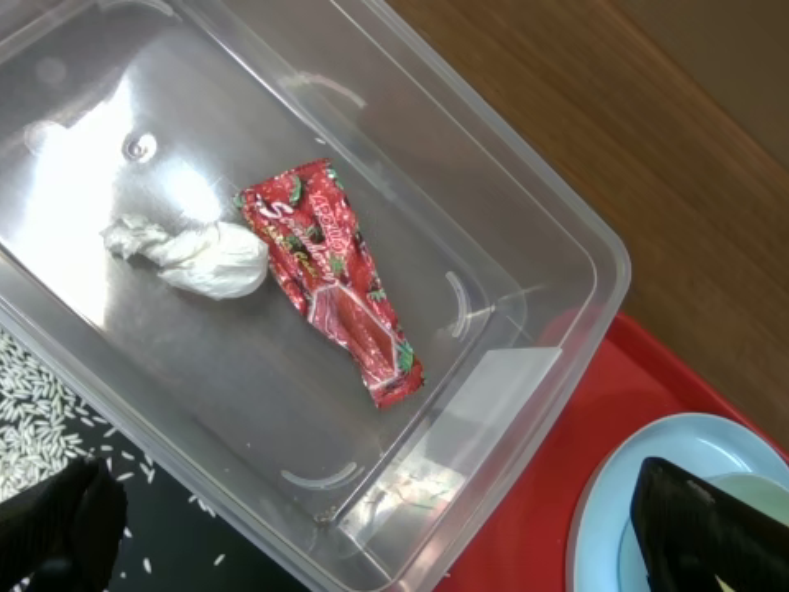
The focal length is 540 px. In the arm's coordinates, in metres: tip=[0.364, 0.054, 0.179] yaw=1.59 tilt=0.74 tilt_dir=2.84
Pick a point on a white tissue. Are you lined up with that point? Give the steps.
White tissue: at (211, 260)
Going straight down, the gripper lands at: (274, 446)
Offset right in the image ≈ -0.037 m
Offset up in the image ≈ 0.085 m
Image right, in the arm's axes = (cos(yaw), sin(yaw)) = (cos(1.59), sin(1.59)) = (-0.019, 1.000)
Image up, in the arm's axes = (-sin(yaw), cos(yaw)) = (-1.000, -0.019)
Move = offset right · image right + offset up · image up = -0.037 · (-0.019, 1.000) + 0.085 · (-1.000, -0.019) = (-0.084, -0.039) m
Goal = tip + move = (0.364, 0.054) + (-0.084, -0.039) = (0.280, 0.015) m
Length of the move = √((-0.084)² + (-0.039)²) = 0.093 m
Lined up (within 0.02 m)? 0.093 ≥ 0.02, so no
